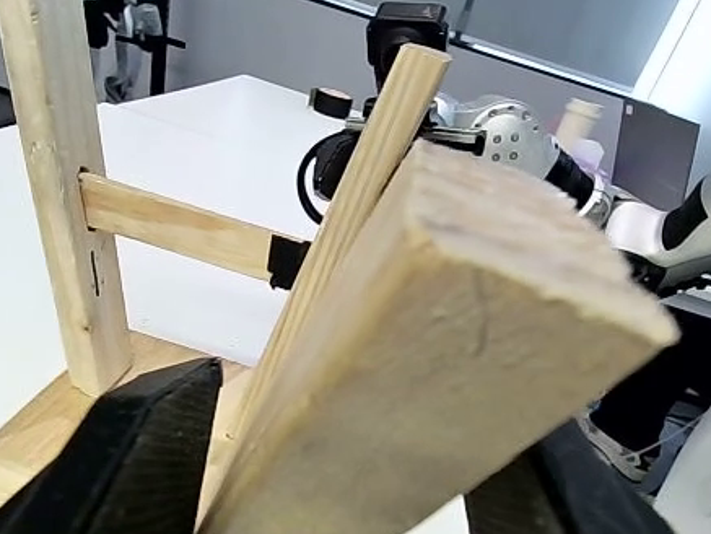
nearest to cam (the spot at [274, 528]|the crossbar at [176, 225]): spot at [274, 528]
the spot at [708, 471] depth from viewpoint (cm): 24
farther object (the spot at [64, 176] | the spot at [625, 367]): spot at [64, 176]
